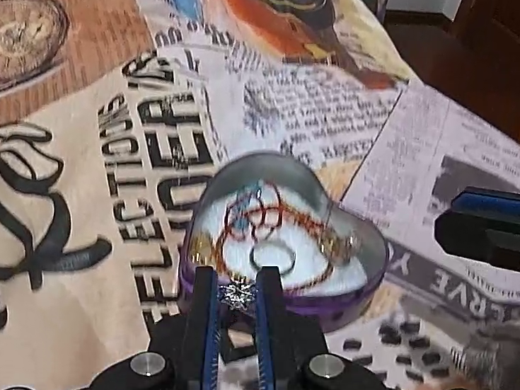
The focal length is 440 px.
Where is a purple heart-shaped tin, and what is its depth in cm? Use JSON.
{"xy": [346, 303], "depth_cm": 18.2}
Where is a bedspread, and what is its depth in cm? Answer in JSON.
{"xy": [13, 155], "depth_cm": 26.9}
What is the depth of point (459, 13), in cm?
192.8
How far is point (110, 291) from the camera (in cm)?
19.0
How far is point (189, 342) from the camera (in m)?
0.09
